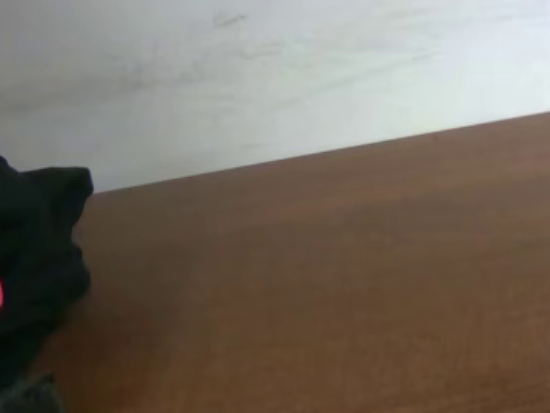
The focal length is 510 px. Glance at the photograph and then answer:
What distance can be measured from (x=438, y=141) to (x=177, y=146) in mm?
311

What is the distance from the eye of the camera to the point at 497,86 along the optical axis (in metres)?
0.590

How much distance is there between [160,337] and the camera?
0.384 meters

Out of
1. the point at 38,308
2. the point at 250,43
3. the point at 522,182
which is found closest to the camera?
the point at 38,308

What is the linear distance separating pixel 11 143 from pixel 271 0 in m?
0.343

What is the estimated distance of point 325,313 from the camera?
36.8 cm

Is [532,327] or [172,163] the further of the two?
[172,163]

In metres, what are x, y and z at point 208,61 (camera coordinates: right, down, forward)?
(-0.072, -0.160, 0.574)

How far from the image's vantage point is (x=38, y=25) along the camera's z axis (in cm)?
55.3

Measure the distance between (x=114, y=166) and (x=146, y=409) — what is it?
0.372 m

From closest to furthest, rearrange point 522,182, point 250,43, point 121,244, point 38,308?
point 38,308
point 522,182
point 121,244
point 250,43

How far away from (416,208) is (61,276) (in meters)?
0.304

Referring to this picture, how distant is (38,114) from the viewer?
1.968ft

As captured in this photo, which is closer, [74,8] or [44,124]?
[74,8]

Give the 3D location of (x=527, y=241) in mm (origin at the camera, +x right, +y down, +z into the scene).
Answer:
(204, 28, 393)

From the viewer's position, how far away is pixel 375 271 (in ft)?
1.308

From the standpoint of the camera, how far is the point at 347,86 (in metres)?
0.589

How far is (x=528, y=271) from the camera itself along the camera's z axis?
362mm

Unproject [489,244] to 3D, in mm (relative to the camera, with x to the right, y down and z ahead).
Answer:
(175, 31, 399)

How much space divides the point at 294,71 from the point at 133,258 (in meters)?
0.271

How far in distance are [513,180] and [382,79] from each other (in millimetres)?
194

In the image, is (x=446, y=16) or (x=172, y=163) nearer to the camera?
(x=446, y=16)

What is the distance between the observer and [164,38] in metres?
0.562
